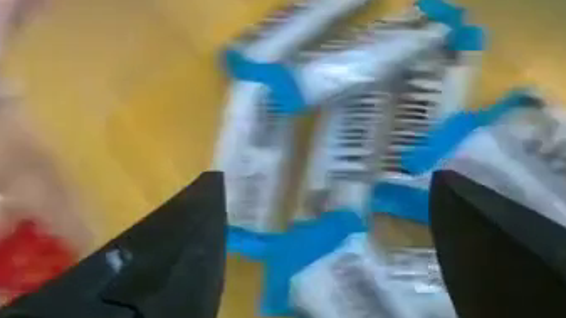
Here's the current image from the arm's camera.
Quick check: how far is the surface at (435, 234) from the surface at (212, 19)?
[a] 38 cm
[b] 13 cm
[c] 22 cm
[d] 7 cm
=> c
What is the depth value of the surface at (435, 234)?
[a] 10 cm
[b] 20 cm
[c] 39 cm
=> a
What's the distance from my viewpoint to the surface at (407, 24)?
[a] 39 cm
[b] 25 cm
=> b
